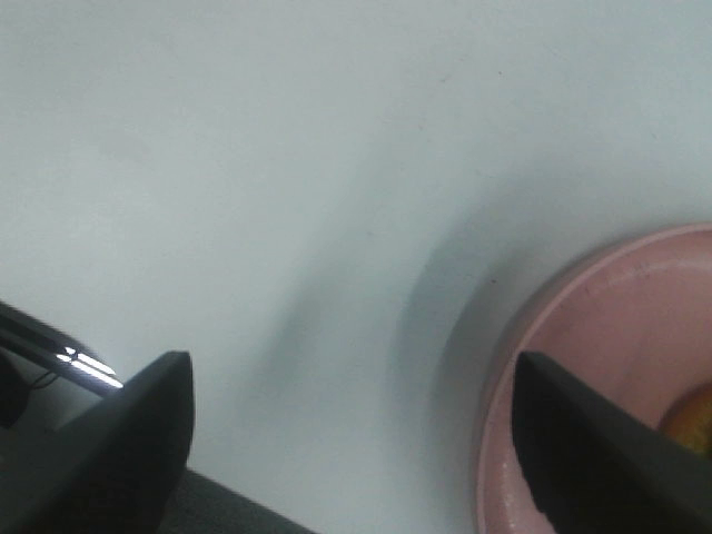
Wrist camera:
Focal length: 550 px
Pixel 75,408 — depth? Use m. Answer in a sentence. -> Pixel 75,408 has a depth from the camera of 0.210m.
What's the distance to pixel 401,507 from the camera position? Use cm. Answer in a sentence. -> In camera coordinates, pixel 401,507 has a depth of 23.0cm.
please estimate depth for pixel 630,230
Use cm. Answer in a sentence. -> The z-distance from the camera to pixel 630,230 is 25.1cm.
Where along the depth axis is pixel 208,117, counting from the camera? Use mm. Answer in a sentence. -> In this image, the depth of pixel 208,117 is roughly 215mm.
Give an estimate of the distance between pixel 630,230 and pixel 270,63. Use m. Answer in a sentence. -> The distance separating pixel 630,230 and pixel 270,63 is roughly 0.172m.
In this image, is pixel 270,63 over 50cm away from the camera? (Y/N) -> N
